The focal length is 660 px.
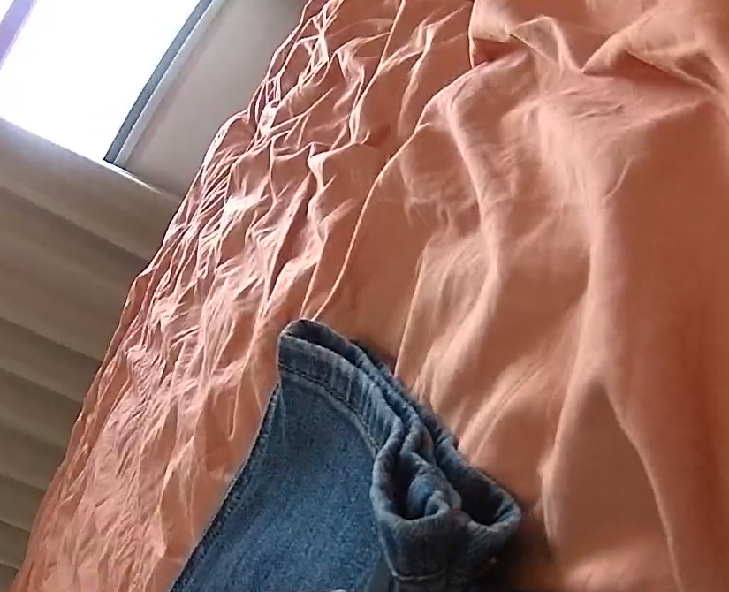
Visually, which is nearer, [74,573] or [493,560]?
[493,560]

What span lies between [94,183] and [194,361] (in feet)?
3.54

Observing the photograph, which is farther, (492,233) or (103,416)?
(103,416)

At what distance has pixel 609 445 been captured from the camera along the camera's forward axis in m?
0.12

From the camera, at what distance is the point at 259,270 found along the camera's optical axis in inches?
16.19

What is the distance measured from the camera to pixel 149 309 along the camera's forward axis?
722 millimetres

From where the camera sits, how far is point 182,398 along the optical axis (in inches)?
16.41

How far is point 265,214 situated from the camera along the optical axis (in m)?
0.47

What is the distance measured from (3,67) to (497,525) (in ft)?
5.90

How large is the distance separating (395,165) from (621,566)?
19.9 centimetres

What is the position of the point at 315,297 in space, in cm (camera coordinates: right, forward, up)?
(-2.2, 29.9, 0.0)

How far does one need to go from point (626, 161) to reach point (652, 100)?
0.085ft

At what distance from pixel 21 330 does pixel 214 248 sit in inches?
44.20

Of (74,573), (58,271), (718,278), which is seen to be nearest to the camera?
(718,278)

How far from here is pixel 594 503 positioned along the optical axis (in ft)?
0.37

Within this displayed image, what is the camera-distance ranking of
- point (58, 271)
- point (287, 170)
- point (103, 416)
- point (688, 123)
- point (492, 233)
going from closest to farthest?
point (688, 123) → point (492, 233) → point (287, 170) → point (103, 416) → point (58, 271)

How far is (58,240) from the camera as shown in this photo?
1380 mm

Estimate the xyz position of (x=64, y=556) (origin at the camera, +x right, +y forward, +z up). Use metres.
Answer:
(-0.332, 0.621, -0.263)

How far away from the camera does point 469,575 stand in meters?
0.11

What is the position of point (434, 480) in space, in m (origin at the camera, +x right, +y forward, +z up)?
(0.015, 0.136, -0.039)

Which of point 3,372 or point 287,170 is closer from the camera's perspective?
point 287,170

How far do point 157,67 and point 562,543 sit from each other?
1657mm

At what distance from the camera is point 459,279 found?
0.677ft
